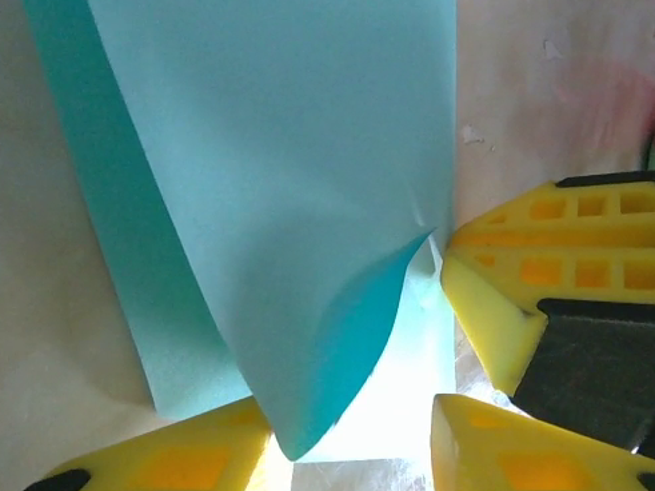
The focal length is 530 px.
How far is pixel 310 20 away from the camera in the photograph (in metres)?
0.10

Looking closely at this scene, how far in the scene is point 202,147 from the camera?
8.9cm

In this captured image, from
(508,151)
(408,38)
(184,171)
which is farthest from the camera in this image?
(508,151)

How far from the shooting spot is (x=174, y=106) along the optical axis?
0.08 metres

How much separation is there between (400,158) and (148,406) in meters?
0.08

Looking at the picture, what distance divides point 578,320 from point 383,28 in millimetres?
76

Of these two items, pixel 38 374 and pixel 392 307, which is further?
pixel 392 307

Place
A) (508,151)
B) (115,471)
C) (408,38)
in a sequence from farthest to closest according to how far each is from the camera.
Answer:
(508,151) → (408,38) → (115,471)

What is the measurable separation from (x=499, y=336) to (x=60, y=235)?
0.323 feet

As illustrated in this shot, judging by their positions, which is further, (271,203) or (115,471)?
(271,203)

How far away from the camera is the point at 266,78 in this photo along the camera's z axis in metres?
0.09

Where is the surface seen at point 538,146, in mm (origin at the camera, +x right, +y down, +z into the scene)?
(76, -36, 183)

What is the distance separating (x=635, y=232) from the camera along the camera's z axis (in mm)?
130

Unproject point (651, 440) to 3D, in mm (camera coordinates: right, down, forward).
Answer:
(83, 50, 130)

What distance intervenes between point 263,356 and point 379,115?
0.06m

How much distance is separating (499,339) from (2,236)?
0.11 meters

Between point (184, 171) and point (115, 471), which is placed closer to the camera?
point (115, 471)

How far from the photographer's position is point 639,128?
261 mm

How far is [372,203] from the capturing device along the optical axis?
0.12m

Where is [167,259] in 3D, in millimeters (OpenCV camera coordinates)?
(-27, 2, 91)

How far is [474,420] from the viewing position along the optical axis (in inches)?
3.11

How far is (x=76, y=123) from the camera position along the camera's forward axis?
0.08m
